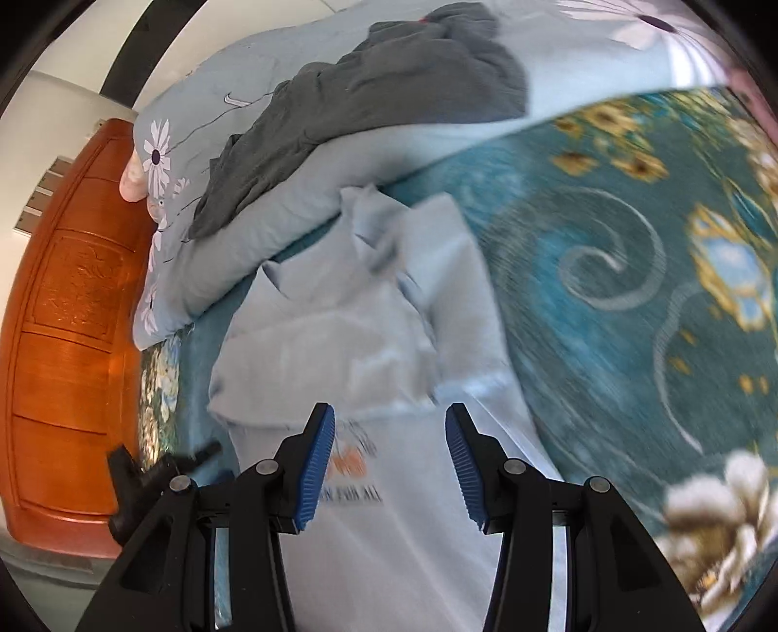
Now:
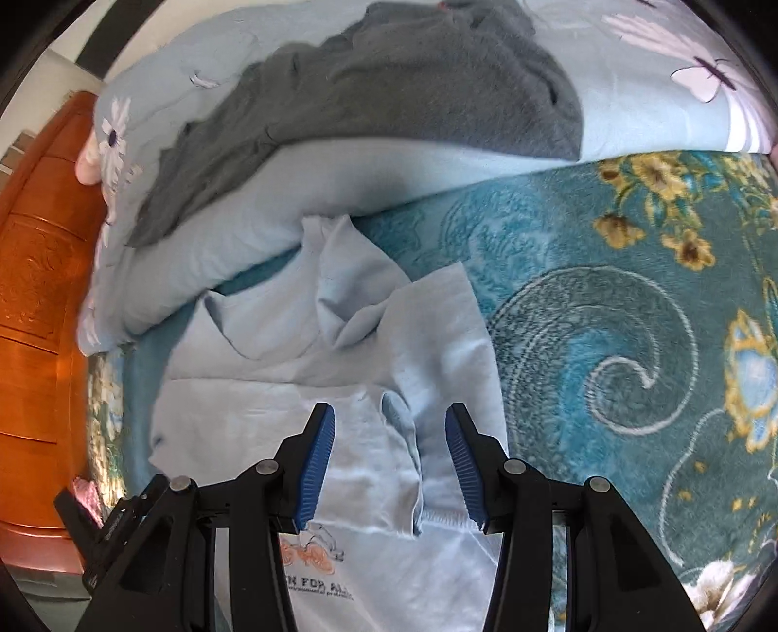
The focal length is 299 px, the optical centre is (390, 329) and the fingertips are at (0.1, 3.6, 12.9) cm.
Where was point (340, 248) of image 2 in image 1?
[367, 202]
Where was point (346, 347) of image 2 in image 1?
[375, 268]
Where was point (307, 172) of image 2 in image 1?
[340, 157]
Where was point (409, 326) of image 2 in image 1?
[418, 239]
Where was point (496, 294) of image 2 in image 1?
[484, 220]
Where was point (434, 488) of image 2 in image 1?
[447, 360]
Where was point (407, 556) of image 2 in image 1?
[430, 436]
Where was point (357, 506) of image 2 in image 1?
[386, 387]
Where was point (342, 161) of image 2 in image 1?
[364, 147]
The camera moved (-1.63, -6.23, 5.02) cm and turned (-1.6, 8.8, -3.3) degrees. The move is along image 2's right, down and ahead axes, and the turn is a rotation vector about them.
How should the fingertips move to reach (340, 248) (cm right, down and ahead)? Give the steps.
Same point in image 1: (367, 202)
Lens distortion: too large to triangulate
Depth by eye ~ 16.1 cm
Right of the camera ~ -2.8 cm
Down from the camera ~ -4.5 cm
Offset = (right, down, depth) - fingertips = (-2.8, -4.5, 16.1) - (0.1, 3.6, 12.9) = (-2.9, -8.1, 3.2) cm
Between the fingers? no
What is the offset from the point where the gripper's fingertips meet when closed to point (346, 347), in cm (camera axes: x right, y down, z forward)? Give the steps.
Same point in image 1: (375, 268)
Lens distortion: small
With the camera's turn undone = (375, 268) rotated by (1.6, -8.8, 3.3) degrees = (332, 256)
Disparity in y = 256 - 347 = -91 px
Pixels from centre = 256 - 329 = -73 px
Depth = (focal length * move down - pixels from centre * move ahead) / disparity = (299 * (-6.23) - (-73) * 5.02) / (-91) = (-1862.77 - (-366.46)) / (-91) = -1496.31 / (-91) = 16.4 cm
Right of the camera = (x - centre x) * depth / focal length = (346 - 390) * 16.4 / 299 = -2.4 cm
Down from the camera = (y - centre y) * depth / focal length = (347 - 329) * 16.4 / 299 = 1.0 cm
Offset = (right, down, depth) - fingertips = (-2.4, 1.0, 16.4) - (0.1, 3.6, 12.9) = (-2.5, -2.6, 3.5) cm
Between the fingers? no
